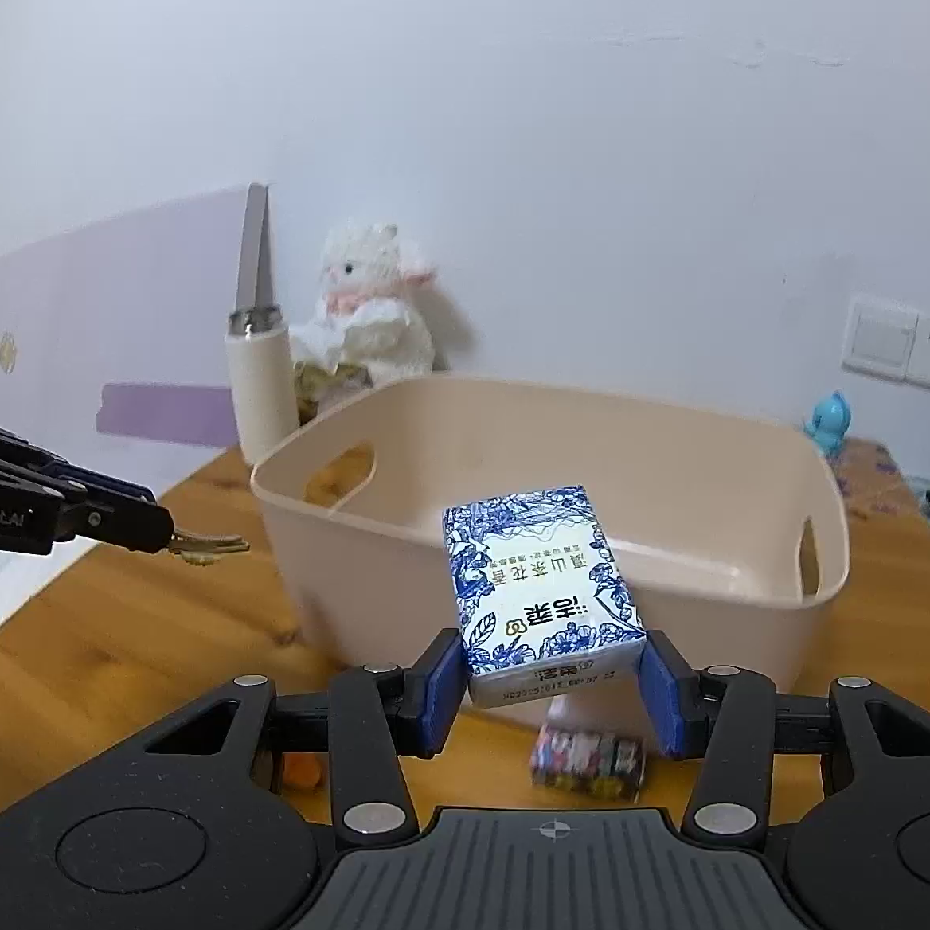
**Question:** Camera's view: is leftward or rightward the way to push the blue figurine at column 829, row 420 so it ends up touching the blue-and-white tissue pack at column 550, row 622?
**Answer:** leftward

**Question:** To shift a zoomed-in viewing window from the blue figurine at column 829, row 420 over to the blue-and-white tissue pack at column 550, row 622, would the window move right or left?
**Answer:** left

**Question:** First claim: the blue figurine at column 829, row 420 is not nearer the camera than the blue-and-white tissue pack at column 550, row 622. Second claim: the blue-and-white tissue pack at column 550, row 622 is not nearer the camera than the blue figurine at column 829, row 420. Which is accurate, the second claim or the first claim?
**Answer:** the first claim

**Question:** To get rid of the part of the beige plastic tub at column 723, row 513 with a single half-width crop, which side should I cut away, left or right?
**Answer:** right

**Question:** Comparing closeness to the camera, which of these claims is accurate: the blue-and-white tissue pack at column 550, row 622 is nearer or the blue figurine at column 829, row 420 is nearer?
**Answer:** the blue-and-white tissue pack is nearer

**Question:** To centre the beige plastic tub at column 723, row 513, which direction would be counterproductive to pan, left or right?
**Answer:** left

